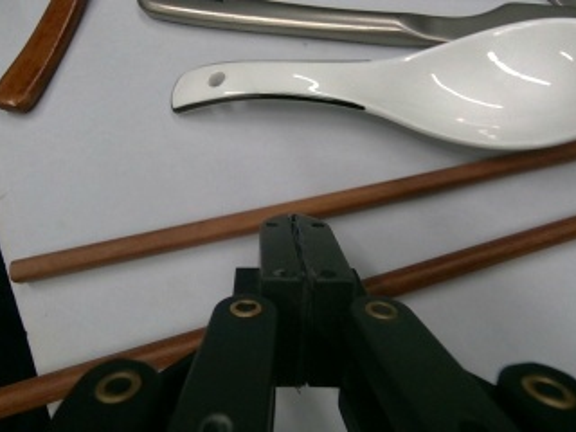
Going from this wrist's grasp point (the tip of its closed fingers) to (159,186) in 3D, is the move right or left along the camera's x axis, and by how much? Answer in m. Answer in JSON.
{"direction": "left", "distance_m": 0.042}

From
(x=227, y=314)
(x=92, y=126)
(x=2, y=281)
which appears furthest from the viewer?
(x=2, y=281)

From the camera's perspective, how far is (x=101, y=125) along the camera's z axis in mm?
139

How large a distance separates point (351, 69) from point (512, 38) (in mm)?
47

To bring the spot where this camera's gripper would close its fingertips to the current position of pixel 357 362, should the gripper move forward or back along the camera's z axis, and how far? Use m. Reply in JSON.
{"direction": "back", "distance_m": 0.048}

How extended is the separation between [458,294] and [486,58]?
7.0cm

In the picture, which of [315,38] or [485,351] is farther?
[315,38]

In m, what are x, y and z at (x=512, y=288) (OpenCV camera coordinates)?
(0.060, 0.020, 0.111)

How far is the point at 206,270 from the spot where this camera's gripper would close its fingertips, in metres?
0.03

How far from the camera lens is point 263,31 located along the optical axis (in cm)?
14.5

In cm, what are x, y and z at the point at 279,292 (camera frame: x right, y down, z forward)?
(-0.2, 1.4, 7.3)

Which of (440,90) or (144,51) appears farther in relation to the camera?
(144,51)

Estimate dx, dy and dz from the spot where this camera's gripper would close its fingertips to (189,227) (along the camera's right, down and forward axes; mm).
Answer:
(-29, -3, 7)

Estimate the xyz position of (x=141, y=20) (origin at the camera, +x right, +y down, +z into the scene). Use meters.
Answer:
(-0.061, -0.080, 0.155)

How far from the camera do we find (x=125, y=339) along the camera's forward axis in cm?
11.2

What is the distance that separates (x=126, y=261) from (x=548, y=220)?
0.411ft

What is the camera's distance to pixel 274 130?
5.25 inches

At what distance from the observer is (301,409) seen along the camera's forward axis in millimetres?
97

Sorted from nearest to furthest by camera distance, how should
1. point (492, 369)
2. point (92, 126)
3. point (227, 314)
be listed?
1. point (227, 314)
2. point (492, 369)
3. point (92, 126)

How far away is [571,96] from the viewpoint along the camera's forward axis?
0.358 feet

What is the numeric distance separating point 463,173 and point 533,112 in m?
0.02

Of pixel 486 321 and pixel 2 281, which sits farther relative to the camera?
pixel 2 281

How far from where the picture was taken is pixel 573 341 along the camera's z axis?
4.15 inches

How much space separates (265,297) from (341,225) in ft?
0.17

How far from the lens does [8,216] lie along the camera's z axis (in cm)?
12.8

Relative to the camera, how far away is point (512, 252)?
113mm
